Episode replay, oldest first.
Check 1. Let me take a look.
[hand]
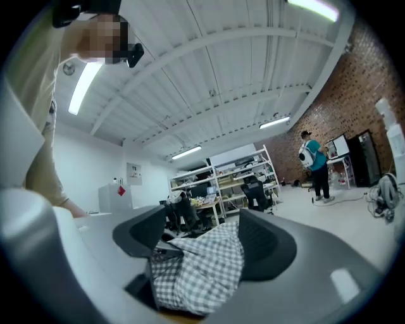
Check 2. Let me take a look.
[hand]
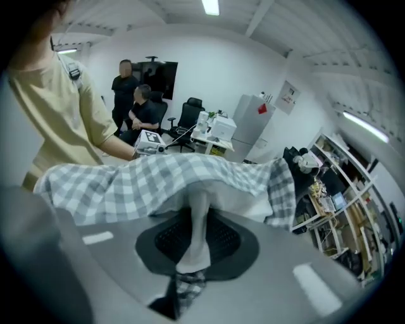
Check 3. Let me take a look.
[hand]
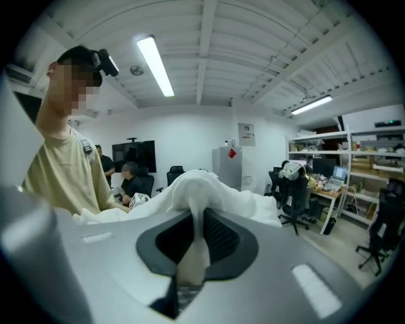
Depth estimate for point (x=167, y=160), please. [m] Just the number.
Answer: 1.99
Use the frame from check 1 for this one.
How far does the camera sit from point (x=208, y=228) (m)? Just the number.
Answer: 1.78
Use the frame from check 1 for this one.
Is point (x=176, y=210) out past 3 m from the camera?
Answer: no
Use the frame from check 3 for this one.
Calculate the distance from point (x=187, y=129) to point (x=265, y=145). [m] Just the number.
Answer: 1.97
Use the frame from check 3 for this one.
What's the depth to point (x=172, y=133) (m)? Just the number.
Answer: 2.03
